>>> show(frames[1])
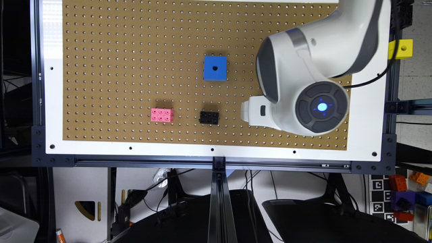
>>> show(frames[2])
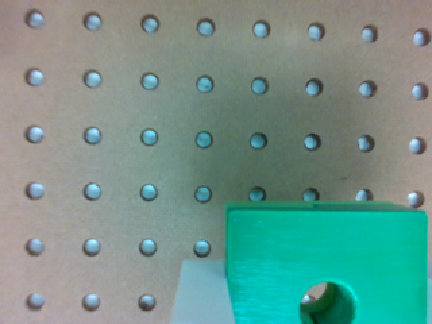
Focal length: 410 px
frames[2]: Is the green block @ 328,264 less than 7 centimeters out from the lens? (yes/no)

No.

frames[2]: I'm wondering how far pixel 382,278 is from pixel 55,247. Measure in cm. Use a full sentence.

The distance of pixel 55,247 from pixel 382,278 is about 13.9 centimeters.

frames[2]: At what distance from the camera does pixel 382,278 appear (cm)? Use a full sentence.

The distance from the camera to pixel 382,278 is 12.6 centimeters.

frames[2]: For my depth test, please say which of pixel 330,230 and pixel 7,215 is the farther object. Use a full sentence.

Comparing pixel 330,230 with pixel 7,215, the object at greater depth is pixel 7,215.

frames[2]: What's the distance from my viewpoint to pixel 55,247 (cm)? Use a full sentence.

Seen from the camera, pixel 55,247 lies at a depth of 19.0 centimeters.

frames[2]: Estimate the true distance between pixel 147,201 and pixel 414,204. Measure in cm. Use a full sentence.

The distance separating pixel 147,201 and pixel 414,204 is roughly 12.7 centimeters.

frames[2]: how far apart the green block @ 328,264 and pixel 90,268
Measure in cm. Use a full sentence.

Taking depth into account, the green block @ 328,264 and pixel 90,268 are 11.4 centimeters apart.

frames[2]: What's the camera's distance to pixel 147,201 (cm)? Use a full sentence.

Seen from the camera, pixel 147,201 lies at a depth of 19.2 centimeters.

